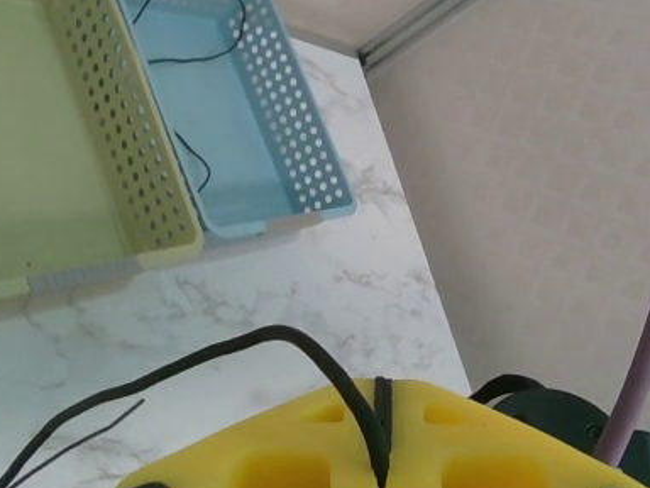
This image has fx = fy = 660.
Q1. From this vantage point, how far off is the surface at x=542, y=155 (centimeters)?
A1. Roughly 87cm.

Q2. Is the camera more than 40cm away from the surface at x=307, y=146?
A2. Yep.

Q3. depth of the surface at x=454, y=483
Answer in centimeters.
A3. Roughly 7cm.

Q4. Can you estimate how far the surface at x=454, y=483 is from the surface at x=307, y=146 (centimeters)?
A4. Roughly 66cm.

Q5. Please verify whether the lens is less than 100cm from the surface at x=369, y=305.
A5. Yep.

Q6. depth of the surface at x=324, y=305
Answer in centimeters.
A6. Roughly 72cm.

